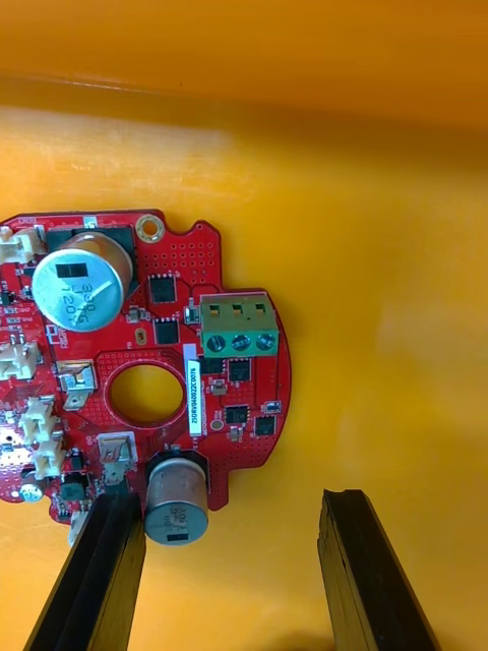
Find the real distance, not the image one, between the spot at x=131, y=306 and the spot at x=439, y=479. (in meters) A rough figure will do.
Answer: approx 0.10 m
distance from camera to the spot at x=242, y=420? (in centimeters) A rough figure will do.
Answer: The camera is 11 cm from the spot at x=242, y=420.
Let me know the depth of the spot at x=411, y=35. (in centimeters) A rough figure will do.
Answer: Looks like 8 cm.
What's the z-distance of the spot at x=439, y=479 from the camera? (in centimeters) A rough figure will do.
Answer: Close to 12 cm.
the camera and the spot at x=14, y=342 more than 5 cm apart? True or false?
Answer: true
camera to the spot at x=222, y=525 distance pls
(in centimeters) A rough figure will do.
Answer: The spot at x=222, y=525 sits about 13 cm away.
